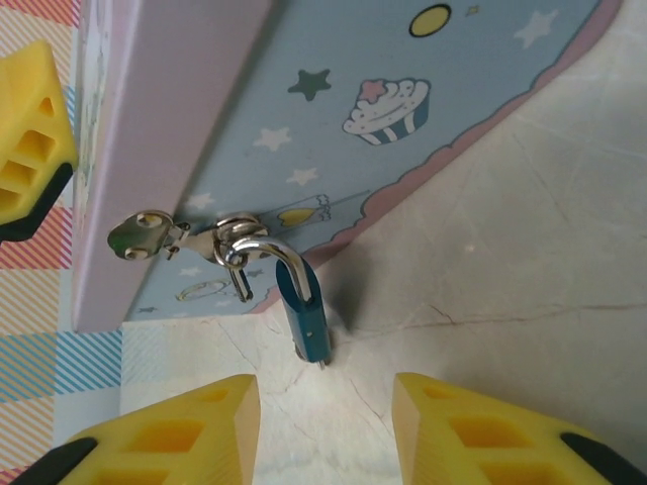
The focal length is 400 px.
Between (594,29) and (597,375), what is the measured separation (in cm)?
6.2

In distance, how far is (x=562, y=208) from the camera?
76 mm

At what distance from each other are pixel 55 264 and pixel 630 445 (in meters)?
0.646

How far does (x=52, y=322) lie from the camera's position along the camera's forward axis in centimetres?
55.0

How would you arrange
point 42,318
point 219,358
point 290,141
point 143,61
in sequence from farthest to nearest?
1. point 42,318
2. point 219,358
3. point 290,141
4. point 143,61

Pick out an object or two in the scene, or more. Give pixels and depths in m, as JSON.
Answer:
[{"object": "silvery hasp", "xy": [152, 234], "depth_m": 0.089}, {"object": "padlock", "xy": [304, 308], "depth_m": 0.113}]

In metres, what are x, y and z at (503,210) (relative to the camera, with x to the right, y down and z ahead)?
(0.040, -0.007, 0.086)

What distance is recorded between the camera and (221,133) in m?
0.070

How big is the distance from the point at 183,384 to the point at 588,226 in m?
0.278

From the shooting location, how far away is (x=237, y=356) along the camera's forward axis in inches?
8.11

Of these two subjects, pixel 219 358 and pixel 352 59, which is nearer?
pixel 352 59

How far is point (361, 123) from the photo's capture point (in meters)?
0.077

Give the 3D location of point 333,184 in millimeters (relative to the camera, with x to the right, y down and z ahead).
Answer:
(3, -14, 94)

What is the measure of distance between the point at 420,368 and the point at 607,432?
4.3 centimetres

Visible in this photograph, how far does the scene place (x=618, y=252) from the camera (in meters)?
0.068

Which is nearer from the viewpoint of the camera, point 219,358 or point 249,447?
point 249,447

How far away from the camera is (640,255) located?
0.216 ft

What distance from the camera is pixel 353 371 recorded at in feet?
0.416
